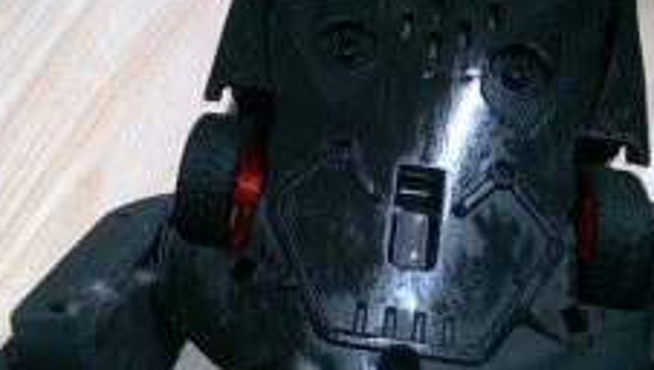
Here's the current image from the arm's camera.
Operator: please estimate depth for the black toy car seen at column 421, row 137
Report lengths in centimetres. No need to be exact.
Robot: Approximately 8 centimetres.
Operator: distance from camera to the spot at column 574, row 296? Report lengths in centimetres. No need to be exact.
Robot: Approximately 8 centimetres.
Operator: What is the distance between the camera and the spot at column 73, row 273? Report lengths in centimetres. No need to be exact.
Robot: Approximately 7 centimetres.
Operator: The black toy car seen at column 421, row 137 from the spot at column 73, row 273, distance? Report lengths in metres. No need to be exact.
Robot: Approximately 0.04 metres.
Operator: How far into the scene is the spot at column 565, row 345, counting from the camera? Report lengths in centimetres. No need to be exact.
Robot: Approximately 7 centimetres.
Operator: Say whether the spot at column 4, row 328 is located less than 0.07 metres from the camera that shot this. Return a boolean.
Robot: False
